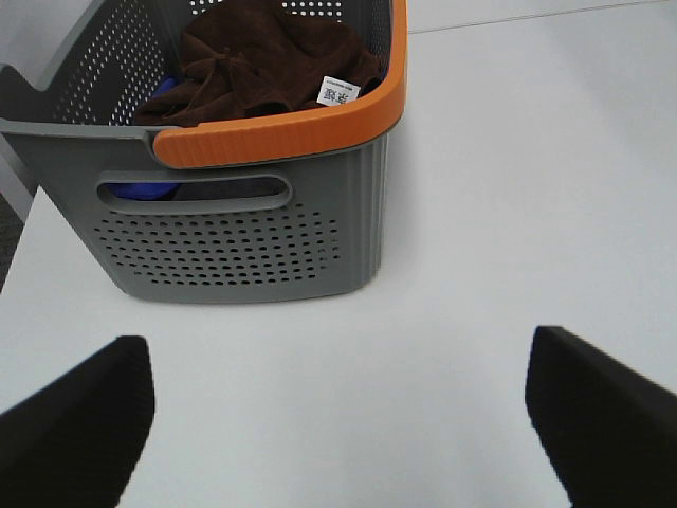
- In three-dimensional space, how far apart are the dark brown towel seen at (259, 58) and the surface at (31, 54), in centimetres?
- 27.5 cm
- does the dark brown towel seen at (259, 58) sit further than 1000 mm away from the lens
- nope
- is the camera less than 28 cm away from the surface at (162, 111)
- nope
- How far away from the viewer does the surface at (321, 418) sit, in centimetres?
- 37.0 cm
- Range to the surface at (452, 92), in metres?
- 0.617 m
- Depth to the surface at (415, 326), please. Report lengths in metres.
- 0.413 m
